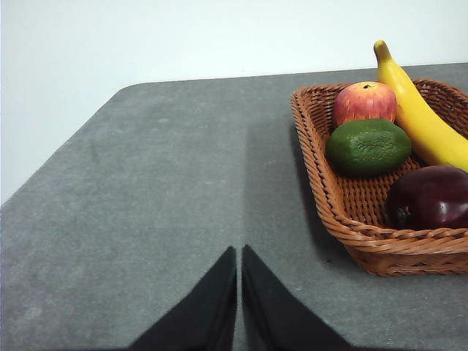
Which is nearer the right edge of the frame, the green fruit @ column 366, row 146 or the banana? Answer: the banana
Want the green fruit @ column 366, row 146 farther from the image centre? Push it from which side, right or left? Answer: left
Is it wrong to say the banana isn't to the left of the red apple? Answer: no
